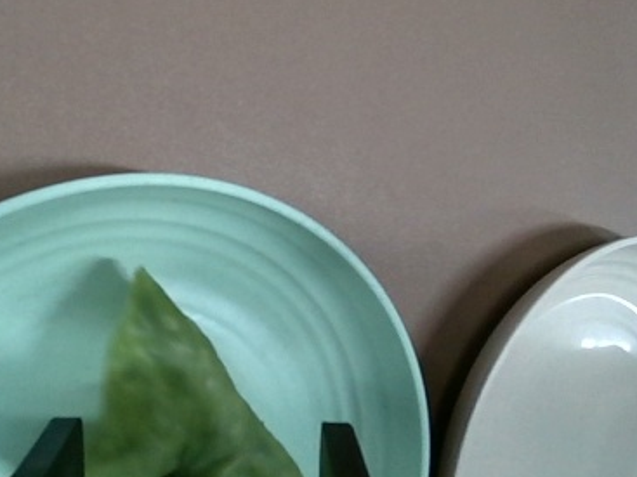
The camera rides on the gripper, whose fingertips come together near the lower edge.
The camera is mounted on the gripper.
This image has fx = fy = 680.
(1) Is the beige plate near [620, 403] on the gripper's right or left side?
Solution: right
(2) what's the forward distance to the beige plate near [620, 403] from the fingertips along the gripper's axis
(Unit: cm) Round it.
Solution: 12
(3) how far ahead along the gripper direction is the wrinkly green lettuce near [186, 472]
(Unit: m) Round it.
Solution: 0.01
